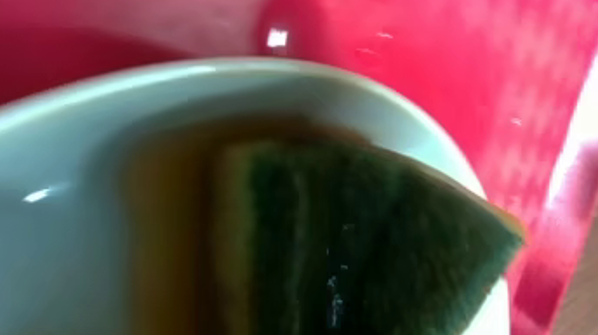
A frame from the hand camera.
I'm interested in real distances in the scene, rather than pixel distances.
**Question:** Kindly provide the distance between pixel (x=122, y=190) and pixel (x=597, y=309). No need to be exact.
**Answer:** 0.38 metres

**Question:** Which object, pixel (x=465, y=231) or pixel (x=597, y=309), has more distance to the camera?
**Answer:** pixel (x=597, y=309)

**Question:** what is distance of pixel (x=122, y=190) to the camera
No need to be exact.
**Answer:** 0.08 metres

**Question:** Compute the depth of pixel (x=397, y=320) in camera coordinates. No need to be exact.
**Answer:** 0.09 metres

